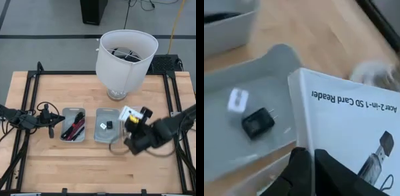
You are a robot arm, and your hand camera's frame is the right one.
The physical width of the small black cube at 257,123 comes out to 46 mm.
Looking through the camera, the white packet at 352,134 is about 132 mm away.
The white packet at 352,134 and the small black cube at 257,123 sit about 203 mm from each other.
